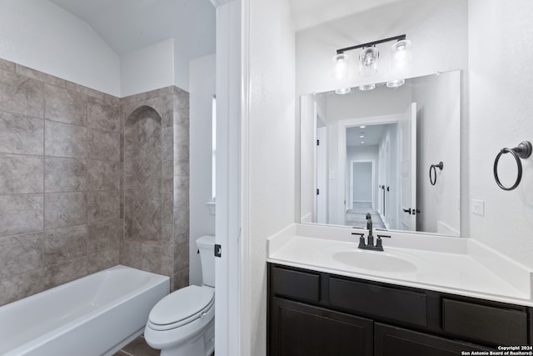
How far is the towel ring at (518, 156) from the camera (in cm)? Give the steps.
Edges: (525, 140), (504, 190)
True span: about 21.3 cm
Apparent span = sqrt((525 - 504)^2 + (190 - 140)^2) = 54 px
Focal length: about 210 px
Distance = focal length * true span / apparent span = 210 * 21.3 / 54 = 82.8 cm
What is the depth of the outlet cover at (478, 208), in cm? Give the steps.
Edges: (478, 199), (478, 215)
True span: about 9.0 cm
Apparent span = 215 - 199 = 16 px
Distance = focal length * true span / apparent span = 210 * 9.0 / 16 = 118.1 cm
